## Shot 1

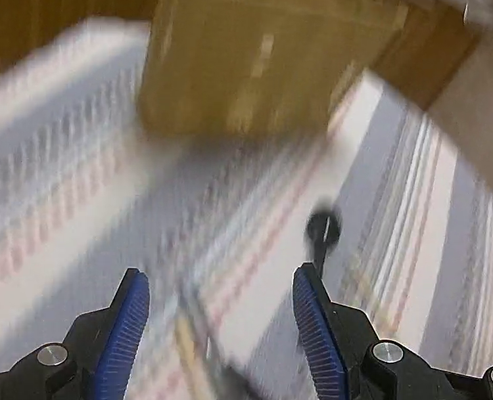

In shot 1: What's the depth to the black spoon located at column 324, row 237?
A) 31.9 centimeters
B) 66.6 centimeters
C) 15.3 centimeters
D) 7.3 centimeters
A) 31.9 centimeters
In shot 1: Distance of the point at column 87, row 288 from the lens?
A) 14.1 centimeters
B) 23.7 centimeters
B) 23.7 centimeters
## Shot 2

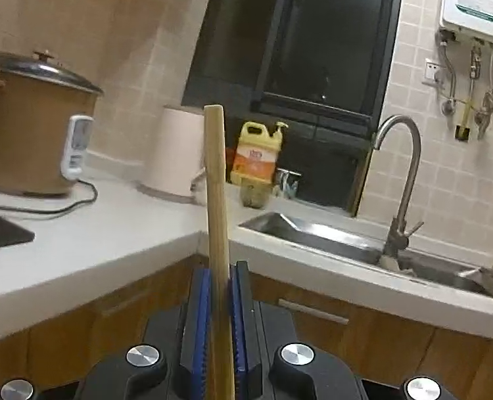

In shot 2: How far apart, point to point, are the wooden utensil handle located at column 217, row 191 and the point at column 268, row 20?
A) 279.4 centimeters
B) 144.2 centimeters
B) 144.2 centimeters
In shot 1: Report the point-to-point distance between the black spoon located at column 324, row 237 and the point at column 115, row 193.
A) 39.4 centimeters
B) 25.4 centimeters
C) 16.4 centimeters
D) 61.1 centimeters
C) 16.4 centimeters
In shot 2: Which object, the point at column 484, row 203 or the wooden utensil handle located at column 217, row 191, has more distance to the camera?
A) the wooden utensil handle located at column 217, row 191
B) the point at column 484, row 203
B) the point at column 484, row 203
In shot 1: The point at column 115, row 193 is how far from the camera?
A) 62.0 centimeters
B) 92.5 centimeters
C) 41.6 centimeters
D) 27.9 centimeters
D) 27.9 centimeters
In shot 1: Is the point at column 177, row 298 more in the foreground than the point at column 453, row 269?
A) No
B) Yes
B) Yes
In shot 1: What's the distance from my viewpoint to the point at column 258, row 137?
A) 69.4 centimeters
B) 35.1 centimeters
B) 35.1 centimeters
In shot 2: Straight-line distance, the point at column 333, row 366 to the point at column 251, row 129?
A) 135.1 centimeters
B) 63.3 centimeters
A) 135.1 centimeters
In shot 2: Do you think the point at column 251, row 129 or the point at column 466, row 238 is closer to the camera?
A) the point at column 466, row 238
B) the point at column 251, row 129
A) the point at column 466, row 238
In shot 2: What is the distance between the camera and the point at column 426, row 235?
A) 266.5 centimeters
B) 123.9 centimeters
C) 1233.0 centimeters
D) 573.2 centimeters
B) 123.9 centimeters
